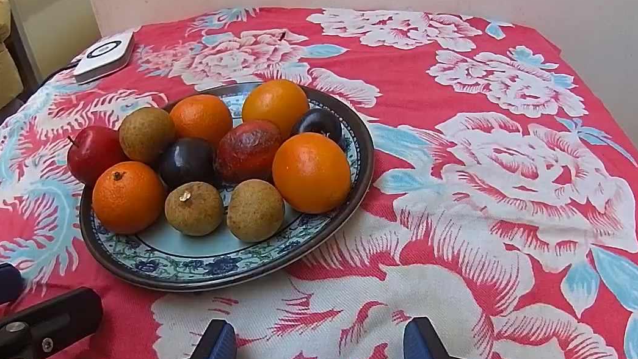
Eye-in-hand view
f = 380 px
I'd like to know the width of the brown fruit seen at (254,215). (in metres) 0.022 metres.
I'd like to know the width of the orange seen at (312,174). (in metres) 0.029 metres.
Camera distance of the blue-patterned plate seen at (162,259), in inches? 5.8 inches.
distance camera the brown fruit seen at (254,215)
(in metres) 0.142 metres.
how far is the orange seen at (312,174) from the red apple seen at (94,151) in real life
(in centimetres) 10.5 centimetres.
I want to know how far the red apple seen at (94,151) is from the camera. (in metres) 0.152 metres.
